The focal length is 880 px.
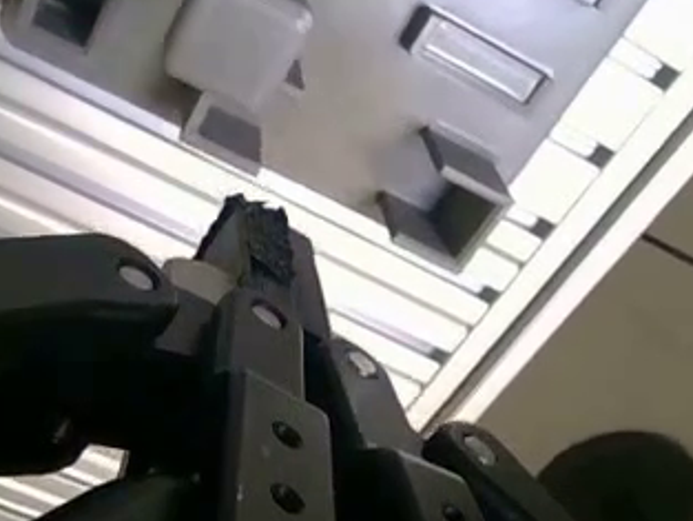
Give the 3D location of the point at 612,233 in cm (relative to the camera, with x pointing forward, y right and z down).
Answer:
(41.0, 11.7, -1.2)

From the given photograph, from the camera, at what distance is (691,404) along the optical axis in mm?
1548

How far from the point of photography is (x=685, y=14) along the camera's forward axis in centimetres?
36.3

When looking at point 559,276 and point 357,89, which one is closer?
point 357,89

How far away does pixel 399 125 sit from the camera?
365 mm

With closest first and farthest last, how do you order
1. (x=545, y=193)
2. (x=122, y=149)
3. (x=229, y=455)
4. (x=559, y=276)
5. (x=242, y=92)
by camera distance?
(x=229, y=455) < (x=242, y=92) < (x=122, y=149) < (x=545, y=193) < (x=559, y=276)

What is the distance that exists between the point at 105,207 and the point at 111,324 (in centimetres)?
29.0

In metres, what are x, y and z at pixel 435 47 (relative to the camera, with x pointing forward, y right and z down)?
(0.342, 0.033, -0.081)

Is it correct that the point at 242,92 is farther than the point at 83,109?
No

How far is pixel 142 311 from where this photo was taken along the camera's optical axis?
4.03 inches

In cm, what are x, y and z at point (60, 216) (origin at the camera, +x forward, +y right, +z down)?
(37.5, -12.6, -2.0)

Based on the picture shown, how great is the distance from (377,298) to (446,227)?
62 mm

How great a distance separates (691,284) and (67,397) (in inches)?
56.26

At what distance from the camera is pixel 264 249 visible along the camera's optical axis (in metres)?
0.145

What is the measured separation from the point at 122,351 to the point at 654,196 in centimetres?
34.2

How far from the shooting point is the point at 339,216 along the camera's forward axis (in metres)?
0.392

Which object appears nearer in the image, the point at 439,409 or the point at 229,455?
the point at 229,455

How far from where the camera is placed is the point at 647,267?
4.559ft

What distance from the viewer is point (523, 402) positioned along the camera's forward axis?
4.938 feet

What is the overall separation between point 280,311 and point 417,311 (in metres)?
0.305

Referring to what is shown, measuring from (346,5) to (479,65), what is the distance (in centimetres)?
5.6

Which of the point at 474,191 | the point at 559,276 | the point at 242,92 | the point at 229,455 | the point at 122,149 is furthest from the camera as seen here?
the point at 559,276

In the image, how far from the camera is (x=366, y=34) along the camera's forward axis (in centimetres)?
34.4
